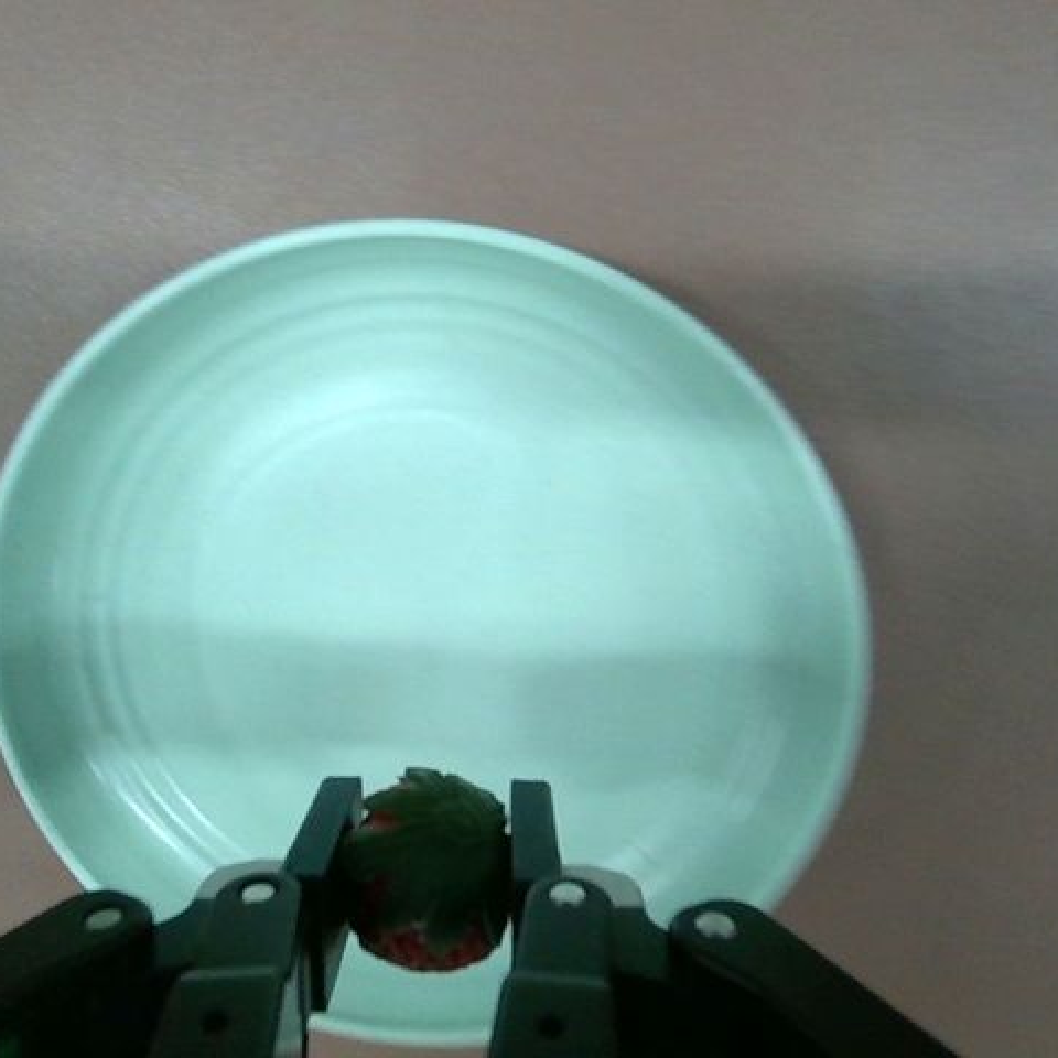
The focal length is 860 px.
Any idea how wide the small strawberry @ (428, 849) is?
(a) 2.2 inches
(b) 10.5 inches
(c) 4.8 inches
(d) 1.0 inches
(d)
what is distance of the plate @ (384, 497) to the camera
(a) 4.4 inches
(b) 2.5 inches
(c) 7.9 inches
(c)
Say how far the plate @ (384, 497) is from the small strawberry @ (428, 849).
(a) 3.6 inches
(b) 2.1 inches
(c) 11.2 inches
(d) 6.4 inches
(a)
